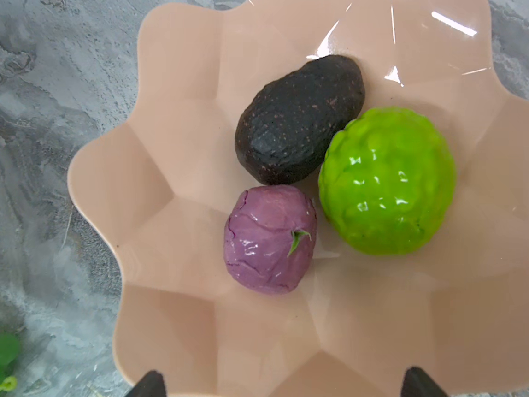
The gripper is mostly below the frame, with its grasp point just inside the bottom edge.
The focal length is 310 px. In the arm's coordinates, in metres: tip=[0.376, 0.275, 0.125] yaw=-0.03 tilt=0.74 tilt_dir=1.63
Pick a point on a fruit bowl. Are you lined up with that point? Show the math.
Fruit bowl: pixel (307, 355)
Where the gripper would land if lowered vertically: (289, 349)
Gap right in the picture: about 0.009 m
Gap up in the picture: about -0.003 m
Picture right, in the arm's axes = (cos(yaw), sin(yaw)) = (cos(-0.03), sin(-0.03)) = (1.000, -0.030)
Picture up, in the arm's axes = (-sin(yaw), cos(yaw)) = (0.030, 1.000)
Move = gap right * picture right + gap up * picture up = 0.009 * (1.000, -0.030) + (-0.003) * (0.030, 1.000) = (0.009, -0.003) m
Target = tip + move = (0.376, 0.275) + (0.009, -0.003) = (0.385, 0.272) m
Length of the move = sqrt(0.009^2 + (-0.003)^2) = 0.009 m
Lined up (within 0.02 m)? 0.009 < 0.02, so yes
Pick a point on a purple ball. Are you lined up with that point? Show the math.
Purple ball: pixel (273, 220)
Where the gripper would land if lowered vertically: (289, 349)
Gap right in the picture: about -0.007 m
Gap up in the picture: about 0.061 m
Picture right, in the arm's axes = (cos(yaw), sin(yaw)) = (cos(-0.03), sin(-0.03)) = (1.000, -0.030)
Picture up, in the arm's axes = (-sin(yaw), cos(yaw)) = (0.030, 1.000)
Move = gap right * picture right + gap up * picture up = -0.007 * (1.000, -0.030) + 0.061 * (0.030, 1.000) = (-0.005, 0.061) m
Target = tip + move = (0.376, 0.275) + (-0.005, 0.061) = (0.371, 0.336) m
Length of the move = sqrt((-0.005)^2 + 0.061^2) = 0.061 m
Lined up (within 0.02 m)? 0.061 >= 0.02, so no
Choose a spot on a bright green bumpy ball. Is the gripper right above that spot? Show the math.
Bright green bumpy ball: pixel (386, 180)
Where the gripper would land if lowered vertically: (289, 349)
Gap right in the picture: about 0.047 m
Gap up in the picture: about 0.073 m
Picture right, in the arm's axes = (cos(yaw), sin(yaw)) = (cos(-0.03), sin(-0.03)) = (1.000, -0.030)
Picture up, in the arm's axes = (-sin(yaw), cos(yaw)) = (0.030, 1.000)
Move = gap right * picture right + gap up * picture up = 0.047 * (1.000, -0.030) + 0.073 * (0.030, 1.000) = (0.049, 0.072) m
Target = tip + move = (0.376, 0.275) + (0.049, 0.072) = (0.425, 0.347) m
Length of the move = sqrt(0.049^2 + 0.072^2) = 0.087 m
Lined up (within 0.02 m)? 0.087 >= 0.02, so no
